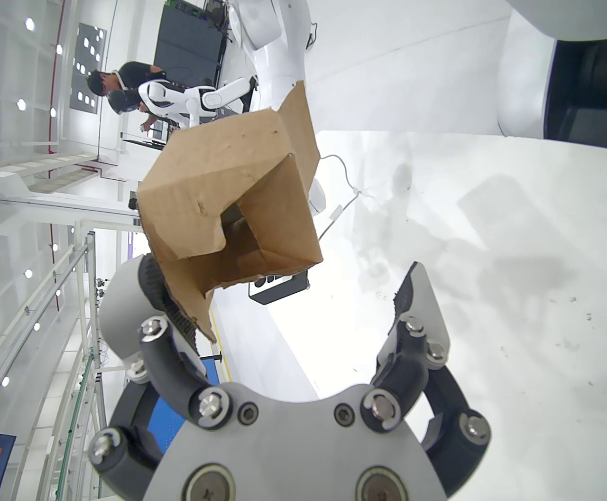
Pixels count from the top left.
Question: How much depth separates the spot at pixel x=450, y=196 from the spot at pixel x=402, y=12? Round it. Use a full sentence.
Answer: Along the viewing axis, the spot at pixel x=402, y=12 lies beyond the spot at pixel x=450, y=196 by 0.9 meters.

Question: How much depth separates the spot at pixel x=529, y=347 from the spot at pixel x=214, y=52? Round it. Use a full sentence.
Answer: Along the viewing axis, the spot at pixel x=214, y=52 lies beyond the spot at pixel x=529, y=347 by 5.0 meters.

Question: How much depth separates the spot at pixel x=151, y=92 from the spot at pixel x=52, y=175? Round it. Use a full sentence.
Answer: Along the viewing axis, the spot at pixel x=52, y=175 lies beyond the spot at pixel x=151, y=92 by 5.5 meters.

